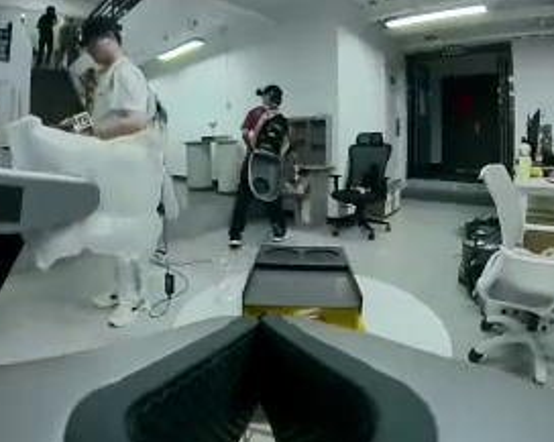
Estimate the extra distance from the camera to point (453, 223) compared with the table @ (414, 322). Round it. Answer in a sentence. The depth of point (453, 223) exceeds that of the table @ (414, 322) by 2.8 m.
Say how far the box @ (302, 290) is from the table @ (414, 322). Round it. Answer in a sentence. The direct distance between the box @ (302, 290) and the table @ (414, 322) works out to 0.2 m.
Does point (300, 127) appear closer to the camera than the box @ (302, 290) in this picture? Nope
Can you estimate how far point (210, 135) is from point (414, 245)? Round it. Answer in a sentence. The straight-line distance between point (414, 245) and point (210, 135) is 3.2 m.
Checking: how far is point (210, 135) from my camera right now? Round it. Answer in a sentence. As far as I can tell, point (210, 135) is 4.4 m from the camera.
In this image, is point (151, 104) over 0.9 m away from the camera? Yep
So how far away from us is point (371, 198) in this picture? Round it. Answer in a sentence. Point (371, 198) has a depth from the camera of 3.0 m.
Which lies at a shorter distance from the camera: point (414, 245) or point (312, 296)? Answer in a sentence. Comparing point (414, 245) with point (312, 296), the nearer to the camera is point (312, 296).
